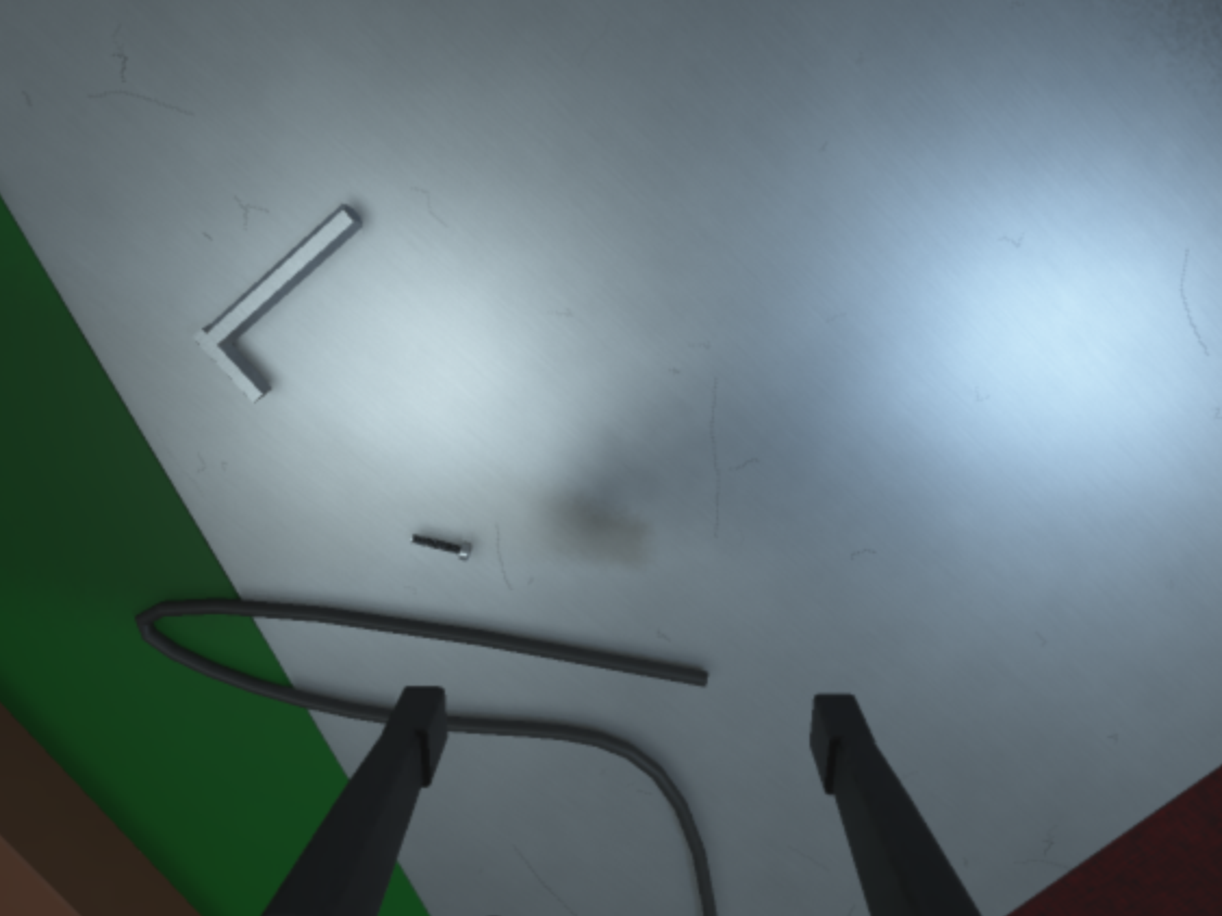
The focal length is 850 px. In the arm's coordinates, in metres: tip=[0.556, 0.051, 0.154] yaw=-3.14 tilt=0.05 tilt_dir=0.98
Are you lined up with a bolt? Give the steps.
Bolt: pixel (443, 545)
Where the gripper would land: (639, 562)
Error right in the image ≈ -0.058 m
Error up in the image ≈ 0.005 m
Image right, in the arm's axes = (cos(yaw), sin(yaw)) = (cos(-3.14), sin(-3.14)) = (-1.000, -0.002)
Image up, in the arm's axes = (-sin(yaw), cos(yaw)) = (0.002, -1.000)
Move = error right × image right + error up × image up = -0.058 × (-1.000, -0.002) + 0.005 × (0.002, -1.000) = (0.058, -0.005) m
New position = tip + move = (0.556, 0.051) + (0.058, -0.005) = (0.614, 0.046) m
Length of the move = √(0.058² + (-0.005)²) = 0.058 m
Lined up (within 0.02 m)? 0.058 ≥ 0.02, so no
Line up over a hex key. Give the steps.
Hex key: pixel (270, 296)
Where the gripper would land: (639, 562)
Error right in the image ≈ -0.100 m
Error up in the image ≈ 0.078 m
Image right, in the arm's axes = (cos(yaw), sin(yaw)) = (cos(-3.14), sin(-3.14)) = (-1.000, -0.002)
Image up, in the arm's axes = (-sin(yaw), cos(yaw)) = (0.002, -1.000)
Move = error right × image right + error up × image up = -0.100 × (-1.000, -0.002) + 0.078 × (0.002, -1.000) = (0.100, -0.078) m
New position = tip + move = (0.556, 0.051) + (0.100, -0.078) = (0.656, -0.027) m
Length of the move = √(0.100² + (-0.078)²) = 0.127 m
Lined up already (within 0.02 m)? 0.127 ≥ 0.02, so no
